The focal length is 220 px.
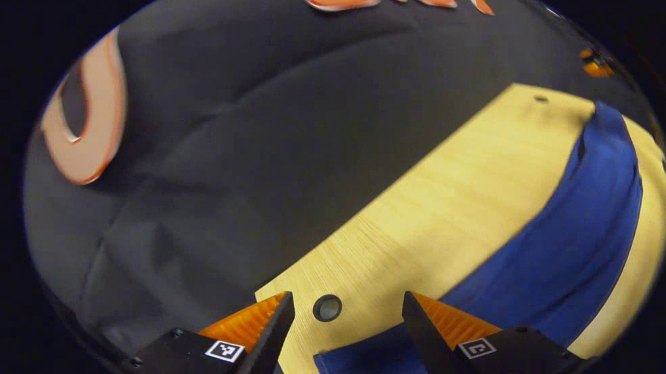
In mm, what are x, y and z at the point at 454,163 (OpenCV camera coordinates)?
(176, -43, 278)

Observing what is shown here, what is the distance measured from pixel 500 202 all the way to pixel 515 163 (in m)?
0.09

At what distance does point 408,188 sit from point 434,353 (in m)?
0.25

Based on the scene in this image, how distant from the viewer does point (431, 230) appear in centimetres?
21.6

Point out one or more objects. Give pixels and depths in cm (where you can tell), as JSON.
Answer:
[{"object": "table", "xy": [454, 196], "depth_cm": 23.4}, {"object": "jeans", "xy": [542, 256]}]

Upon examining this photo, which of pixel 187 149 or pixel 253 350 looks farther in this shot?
pixel 187 149

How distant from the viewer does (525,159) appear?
207 mm

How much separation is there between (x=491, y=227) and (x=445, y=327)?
14.8cm

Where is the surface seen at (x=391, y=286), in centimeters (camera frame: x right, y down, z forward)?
(5.9, 11.4, 19.2)

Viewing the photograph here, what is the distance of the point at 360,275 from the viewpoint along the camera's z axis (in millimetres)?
223

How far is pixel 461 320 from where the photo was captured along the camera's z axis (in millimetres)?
81

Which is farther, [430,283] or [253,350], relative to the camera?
[430,283]

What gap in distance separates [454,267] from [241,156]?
0.24 meters

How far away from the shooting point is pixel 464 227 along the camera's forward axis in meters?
0.19

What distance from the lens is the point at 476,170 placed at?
24.4 centimetres

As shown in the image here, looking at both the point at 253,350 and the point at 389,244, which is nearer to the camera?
the point at 253,350

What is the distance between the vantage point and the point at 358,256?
245 millimetres

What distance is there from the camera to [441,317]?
0.291 feet
